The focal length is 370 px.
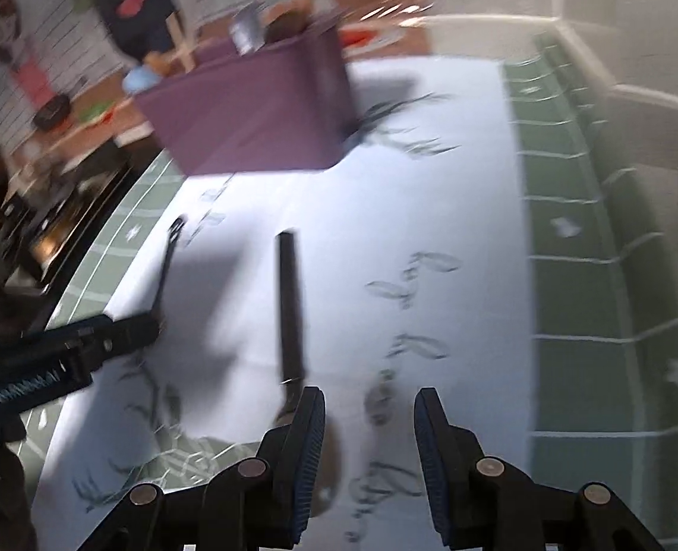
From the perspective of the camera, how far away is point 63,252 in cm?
32.6

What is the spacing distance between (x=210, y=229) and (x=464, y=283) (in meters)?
0.190

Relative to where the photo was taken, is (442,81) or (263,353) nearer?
(263,353)

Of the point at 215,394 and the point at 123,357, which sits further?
the point at 123,357

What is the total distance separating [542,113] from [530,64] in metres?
0.123

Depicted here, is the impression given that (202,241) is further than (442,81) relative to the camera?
No

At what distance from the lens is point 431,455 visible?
0.085m

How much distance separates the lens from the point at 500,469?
69 mm

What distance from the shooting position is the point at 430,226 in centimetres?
20.6

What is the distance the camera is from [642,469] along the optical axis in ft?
0.301

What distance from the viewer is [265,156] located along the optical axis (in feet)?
0.907

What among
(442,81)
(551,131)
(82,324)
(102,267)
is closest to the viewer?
(82,324)

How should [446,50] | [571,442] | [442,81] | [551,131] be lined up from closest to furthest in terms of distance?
[571,442]
[551,131]
[442,81]
[446,50]

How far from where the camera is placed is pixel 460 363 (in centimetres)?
15.0

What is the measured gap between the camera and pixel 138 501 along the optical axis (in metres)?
0.061

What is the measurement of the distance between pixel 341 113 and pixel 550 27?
267mm

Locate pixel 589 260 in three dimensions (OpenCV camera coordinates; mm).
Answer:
(132, -11, 161)

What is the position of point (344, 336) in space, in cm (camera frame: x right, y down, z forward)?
(0.2, 3.0, 17.6)

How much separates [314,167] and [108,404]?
0.732 ft

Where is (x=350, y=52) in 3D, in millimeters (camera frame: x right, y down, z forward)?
(8, -275, 389)

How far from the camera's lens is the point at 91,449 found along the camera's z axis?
17.5cm

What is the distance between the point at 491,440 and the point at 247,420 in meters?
0.111

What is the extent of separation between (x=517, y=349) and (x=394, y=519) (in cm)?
9.0
